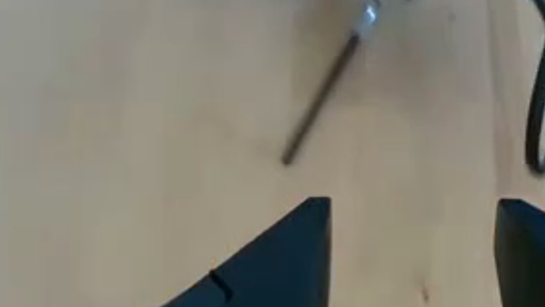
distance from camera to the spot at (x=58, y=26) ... 38 cm
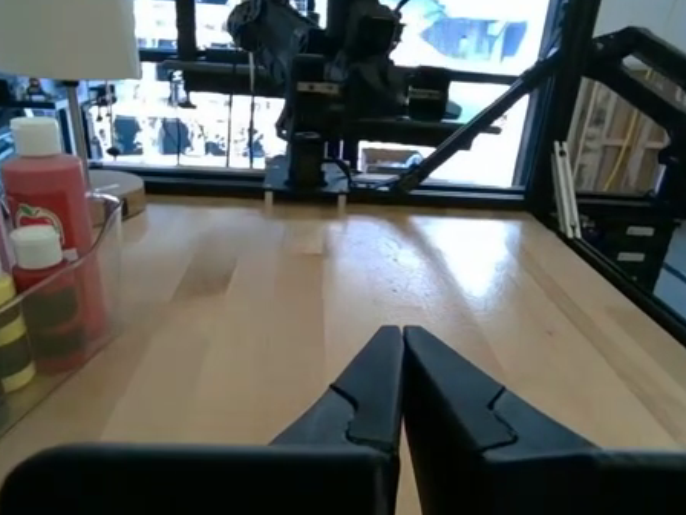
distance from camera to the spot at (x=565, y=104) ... 70 cm
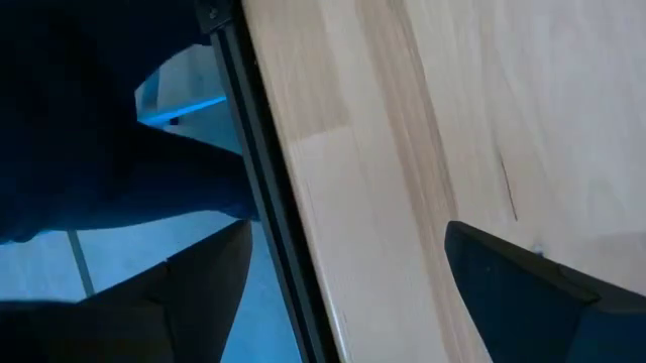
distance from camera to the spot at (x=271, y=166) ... 21 cm
